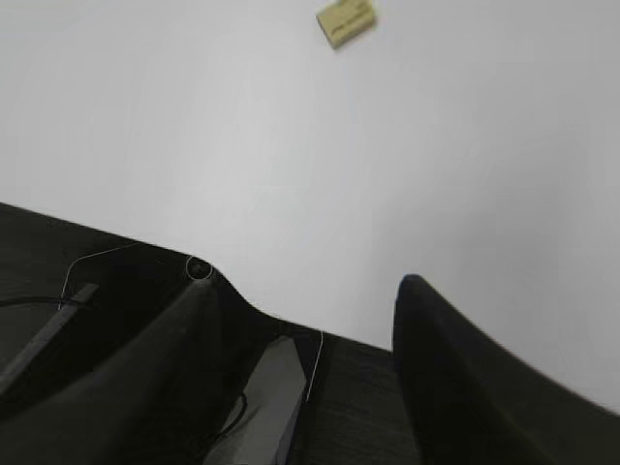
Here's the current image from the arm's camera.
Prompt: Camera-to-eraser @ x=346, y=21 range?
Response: about 0.287 m

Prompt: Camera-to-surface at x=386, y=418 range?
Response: about 1.029 m

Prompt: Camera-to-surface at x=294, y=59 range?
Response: about 0.301 m

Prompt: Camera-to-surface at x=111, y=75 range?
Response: about 0.309 m

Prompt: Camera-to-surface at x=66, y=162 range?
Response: about 0.314 m

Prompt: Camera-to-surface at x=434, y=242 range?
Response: about 0.299 m

